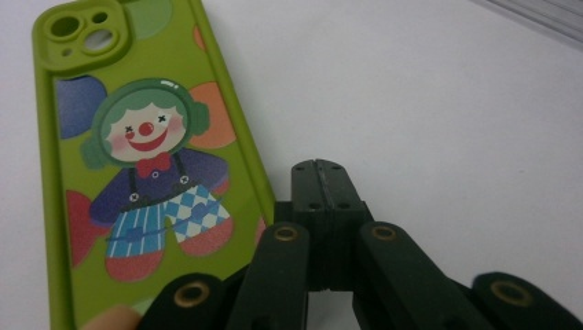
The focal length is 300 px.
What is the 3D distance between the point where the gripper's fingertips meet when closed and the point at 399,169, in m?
0.036

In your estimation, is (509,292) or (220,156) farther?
(220,156)

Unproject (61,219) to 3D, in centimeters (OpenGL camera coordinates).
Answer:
(-8.3, -1.9, -10.6)

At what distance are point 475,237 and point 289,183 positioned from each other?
0.073 metres

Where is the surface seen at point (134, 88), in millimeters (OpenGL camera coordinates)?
(-67, 32, -126)

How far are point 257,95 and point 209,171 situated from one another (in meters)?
0.046

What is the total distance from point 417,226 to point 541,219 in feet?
0.158

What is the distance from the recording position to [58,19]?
140 millimetres

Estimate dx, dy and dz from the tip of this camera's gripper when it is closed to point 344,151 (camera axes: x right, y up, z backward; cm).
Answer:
(1.3, 1.3, -1.2)

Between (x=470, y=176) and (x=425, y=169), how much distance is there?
1.8cm

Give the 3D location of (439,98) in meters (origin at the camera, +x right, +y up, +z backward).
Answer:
(0.067, 0.031, -0.136)

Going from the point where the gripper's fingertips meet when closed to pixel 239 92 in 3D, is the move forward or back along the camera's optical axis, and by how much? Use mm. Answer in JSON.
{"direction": "forward", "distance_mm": 24}

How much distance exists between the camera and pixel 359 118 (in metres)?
0.132

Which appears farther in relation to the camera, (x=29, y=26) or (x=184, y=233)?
(x=29, y=26)

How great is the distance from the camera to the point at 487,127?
0.130 m

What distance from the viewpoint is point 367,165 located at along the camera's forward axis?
4.86 inches

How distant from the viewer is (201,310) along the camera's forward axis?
0.160ft

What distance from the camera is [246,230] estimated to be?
0.093 meters

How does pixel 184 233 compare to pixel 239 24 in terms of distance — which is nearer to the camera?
pixel 184 233

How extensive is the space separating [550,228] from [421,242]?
0.050m

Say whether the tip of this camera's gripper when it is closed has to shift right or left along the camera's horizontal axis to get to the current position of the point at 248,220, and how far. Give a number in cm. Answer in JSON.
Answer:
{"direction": "left", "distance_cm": 2.4}

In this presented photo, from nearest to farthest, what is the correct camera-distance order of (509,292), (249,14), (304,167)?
(509,292) < (304,167) < (249,14)

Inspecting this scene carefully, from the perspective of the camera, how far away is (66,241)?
4.10 inches

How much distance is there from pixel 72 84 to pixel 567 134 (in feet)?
0.706

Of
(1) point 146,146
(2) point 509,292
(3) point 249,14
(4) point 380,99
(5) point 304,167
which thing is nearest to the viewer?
(2) point 509,292

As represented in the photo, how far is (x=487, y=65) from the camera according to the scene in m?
0.142

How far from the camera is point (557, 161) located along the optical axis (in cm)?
12.3
